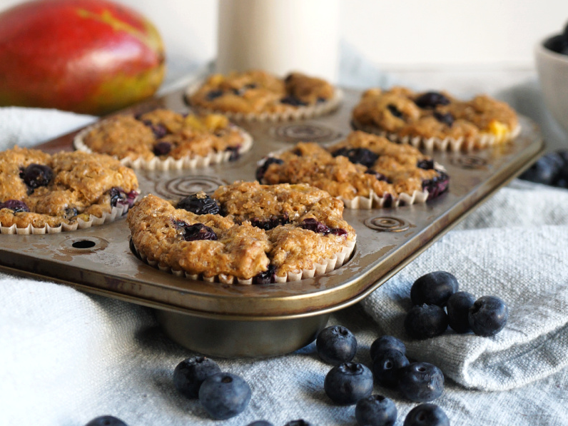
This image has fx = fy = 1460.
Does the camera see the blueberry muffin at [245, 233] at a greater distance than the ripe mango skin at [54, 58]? no
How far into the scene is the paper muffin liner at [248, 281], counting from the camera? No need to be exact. 52cm
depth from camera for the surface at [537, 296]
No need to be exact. 57cm
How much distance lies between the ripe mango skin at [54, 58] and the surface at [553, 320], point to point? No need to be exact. 28cm
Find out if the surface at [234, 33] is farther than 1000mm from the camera no
